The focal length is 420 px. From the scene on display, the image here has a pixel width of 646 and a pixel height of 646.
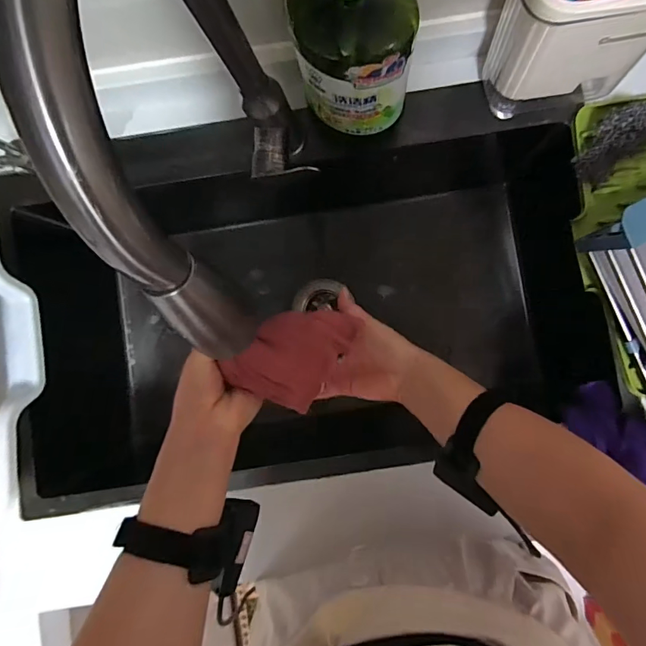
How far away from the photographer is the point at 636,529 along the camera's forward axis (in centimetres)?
26.8

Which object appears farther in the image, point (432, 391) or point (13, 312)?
point (13, 312)

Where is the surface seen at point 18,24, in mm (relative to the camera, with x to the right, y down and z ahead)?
(-97, -96, 137)

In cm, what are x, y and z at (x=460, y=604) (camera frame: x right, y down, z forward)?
(11.3, 22.7, 35.3)

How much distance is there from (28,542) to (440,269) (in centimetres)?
68.4

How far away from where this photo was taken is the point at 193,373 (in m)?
0.389

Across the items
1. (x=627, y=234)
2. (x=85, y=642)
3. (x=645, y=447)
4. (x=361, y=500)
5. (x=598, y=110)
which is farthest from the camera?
(x=361, y=500)

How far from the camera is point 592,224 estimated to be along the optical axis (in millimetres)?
486

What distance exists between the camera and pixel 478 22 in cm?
45.5

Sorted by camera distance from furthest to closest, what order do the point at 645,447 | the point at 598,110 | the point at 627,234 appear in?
1. the point at 598,110
2. the point at 645,447
3. the point at 627,234

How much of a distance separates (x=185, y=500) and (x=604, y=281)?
0.462 metres

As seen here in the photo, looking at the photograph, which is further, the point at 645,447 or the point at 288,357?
the point at 645,447

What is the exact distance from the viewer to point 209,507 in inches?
13.98

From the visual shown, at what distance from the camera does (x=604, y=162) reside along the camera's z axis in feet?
1.545

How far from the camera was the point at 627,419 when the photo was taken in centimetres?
46.1

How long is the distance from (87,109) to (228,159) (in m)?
0.525

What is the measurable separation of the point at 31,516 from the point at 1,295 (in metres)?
0.265

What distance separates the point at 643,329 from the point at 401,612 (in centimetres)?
35.7

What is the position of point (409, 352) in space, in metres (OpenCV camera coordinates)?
(0.091, 0.030, 0.440)

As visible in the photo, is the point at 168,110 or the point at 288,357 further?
the point at 168,110

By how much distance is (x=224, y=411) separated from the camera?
38.4 cm

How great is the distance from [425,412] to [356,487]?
12.71 inches

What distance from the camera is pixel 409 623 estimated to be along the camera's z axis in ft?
1.146
